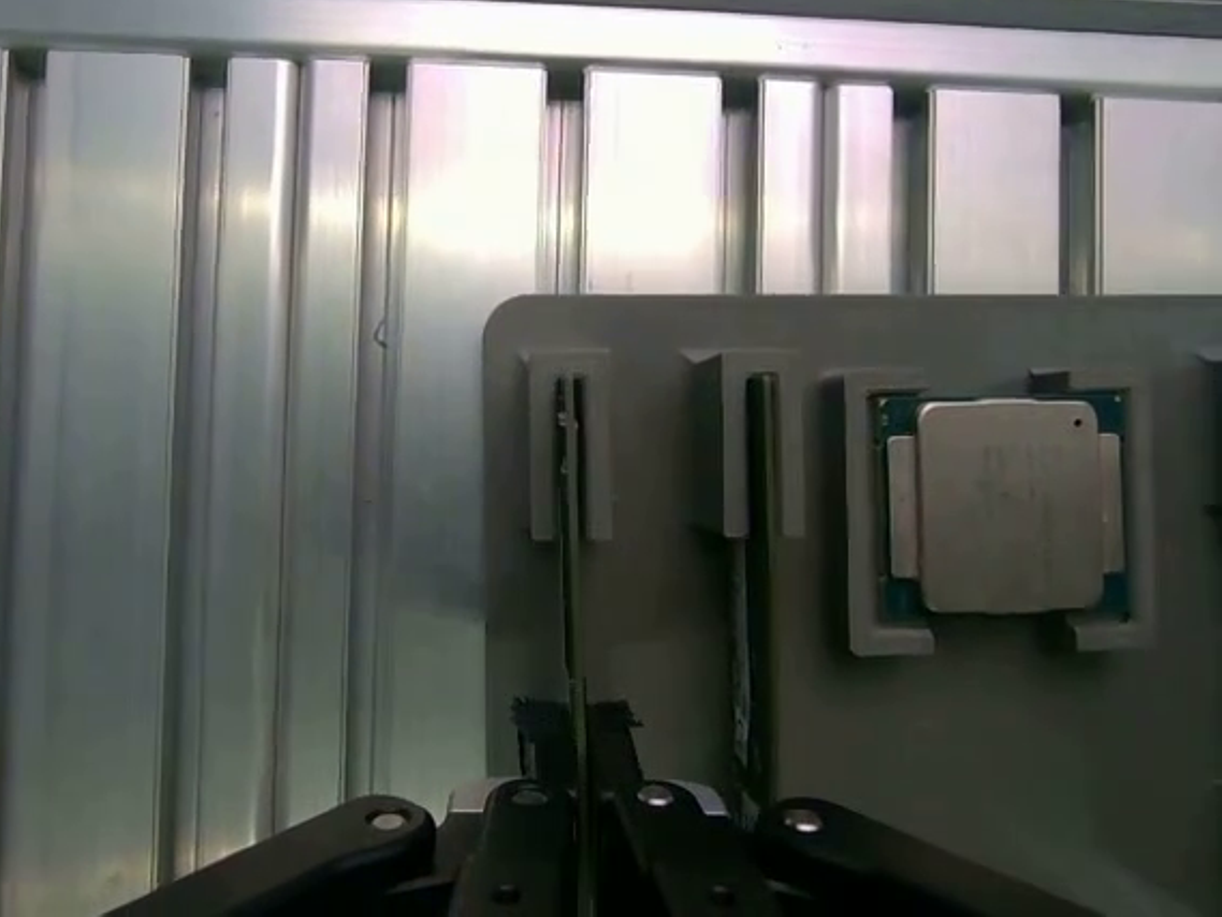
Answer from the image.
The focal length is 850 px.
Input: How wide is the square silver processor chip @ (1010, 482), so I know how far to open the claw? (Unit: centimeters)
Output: 4 centimeters
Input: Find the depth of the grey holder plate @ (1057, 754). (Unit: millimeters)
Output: 180 millimeters
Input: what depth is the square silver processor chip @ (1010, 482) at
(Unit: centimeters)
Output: 17 centimeters
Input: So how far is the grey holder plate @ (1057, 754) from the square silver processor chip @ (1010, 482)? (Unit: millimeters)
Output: 63 millimeters
